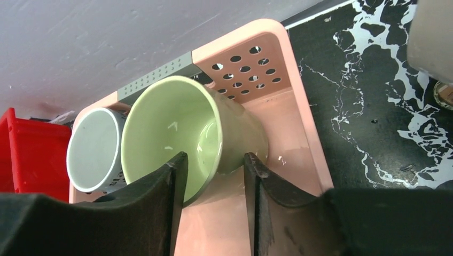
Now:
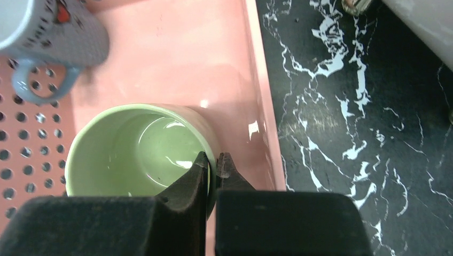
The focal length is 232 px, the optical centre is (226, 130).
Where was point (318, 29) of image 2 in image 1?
[406, 129]
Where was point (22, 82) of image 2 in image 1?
hidden
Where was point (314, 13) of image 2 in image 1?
[396, 110]
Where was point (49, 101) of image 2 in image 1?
hidden
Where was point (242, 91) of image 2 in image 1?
hidden
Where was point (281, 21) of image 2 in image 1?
[354, 123]
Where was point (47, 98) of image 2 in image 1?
hidden
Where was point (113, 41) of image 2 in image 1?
hidden
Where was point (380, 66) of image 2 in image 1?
out of view
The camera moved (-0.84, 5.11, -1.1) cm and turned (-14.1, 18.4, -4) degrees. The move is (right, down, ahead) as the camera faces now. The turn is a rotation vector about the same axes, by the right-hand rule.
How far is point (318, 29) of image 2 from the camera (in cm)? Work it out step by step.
Same point in image 1: (406, 129)
Lens distortion: small
Corrected for the turn = (406, 129) rotated by (14.1, -18.4, 4) degrees = (312, 84)
Disparity in y = 84 - 29 = 55 px
Pixels from centre = 84 - 130 = -46 px
Depth = (focal length * move down - pixels from centre * move ahead) / disparity = (232 * 5.11 - (-46) * (-1.1)) / 55 = (1185.52 - 50.6) / 55 = 1134.92 / 55 = 20.6 cm
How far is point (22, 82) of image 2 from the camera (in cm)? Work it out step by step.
Same point in image 1: hidden, so can't triangulate
Depth by eye ≈ 16.7 cm
